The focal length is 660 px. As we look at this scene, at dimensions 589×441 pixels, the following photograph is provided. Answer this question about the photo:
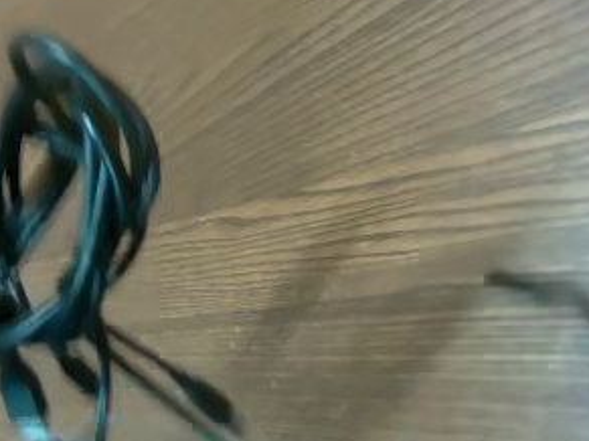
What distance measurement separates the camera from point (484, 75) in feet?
1.121

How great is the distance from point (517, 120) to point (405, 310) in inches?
4.41

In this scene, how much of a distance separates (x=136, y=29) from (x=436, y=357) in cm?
40.8

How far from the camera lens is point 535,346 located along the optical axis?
0.300m

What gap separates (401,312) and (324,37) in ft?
0.611

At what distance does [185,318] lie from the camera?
47.2 cm

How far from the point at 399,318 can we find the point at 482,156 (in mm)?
95

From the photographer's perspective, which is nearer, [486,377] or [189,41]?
[486,377]

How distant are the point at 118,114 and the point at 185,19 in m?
0.380

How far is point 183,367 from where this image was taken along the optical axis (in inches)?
18.31

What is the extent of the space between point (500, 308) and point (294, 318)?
13.3 centimetres

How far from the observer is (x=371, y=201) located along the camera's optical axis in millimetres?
377

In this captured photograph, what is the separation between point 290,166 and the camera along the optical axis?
1.399ft

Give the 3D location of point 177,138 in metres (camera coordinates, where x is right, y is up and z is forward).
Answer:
(-0.092, 0.064, 0.517)

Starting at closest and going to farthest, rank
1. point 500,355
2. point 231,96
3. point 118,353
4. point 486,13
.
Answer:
point 500,355 < point 486,13 < point 231,96 < point 118,353

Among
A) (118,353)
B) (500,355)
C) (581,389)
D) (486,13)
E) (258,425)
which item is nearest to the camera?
(581,389)

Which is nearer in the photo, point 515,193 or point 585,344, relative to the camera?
point 585,344

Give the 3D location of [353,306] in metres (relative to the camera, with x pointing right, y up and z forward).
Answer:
(0.033, -0.049, 0.373)

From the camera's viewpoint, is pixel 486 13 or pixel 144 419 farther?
pixel 144 419

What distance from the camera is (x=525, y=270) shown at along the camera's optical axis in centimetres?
31.0

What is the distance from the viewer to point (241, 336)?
43.0 centimetres

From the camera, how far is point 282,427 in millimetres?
394

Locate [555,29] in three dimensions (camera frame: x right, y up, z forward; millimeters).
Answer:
(126, 92, 319)
